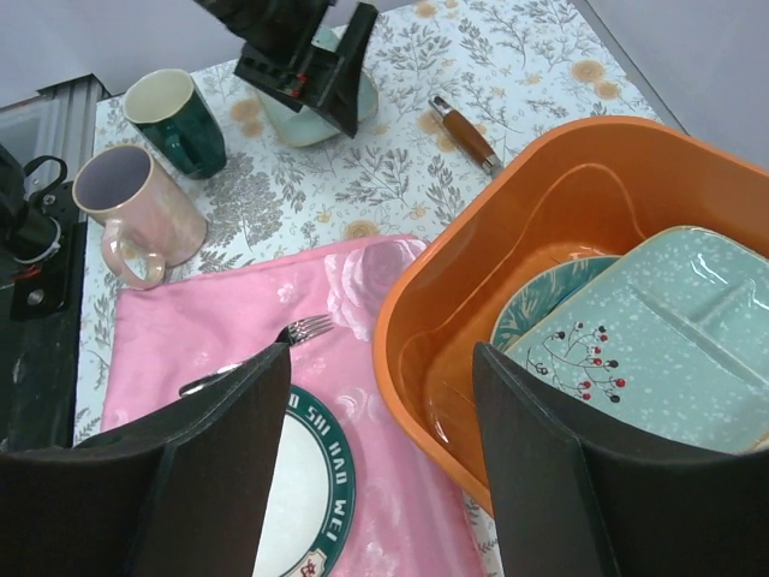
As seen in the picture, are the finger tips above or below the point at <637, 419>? Above
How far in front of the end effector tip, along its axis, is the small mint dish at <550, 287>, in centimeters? 18.1 centimeters
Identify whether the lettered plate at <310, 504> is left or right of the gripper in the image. Left
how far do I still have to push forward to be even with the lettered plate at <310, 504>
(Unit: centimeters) 3.9 centimeters
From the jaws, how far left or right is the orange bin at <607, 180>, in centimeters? Right: 17.8 centimeters
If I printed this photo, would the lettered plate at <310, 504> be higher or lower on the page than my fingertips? Lower
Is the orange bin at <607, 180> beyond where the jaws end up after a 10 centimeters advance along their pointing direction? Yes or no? Yes
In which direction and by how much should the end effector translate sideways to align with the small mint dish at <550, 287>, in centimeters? Right: 14.2 centimeters
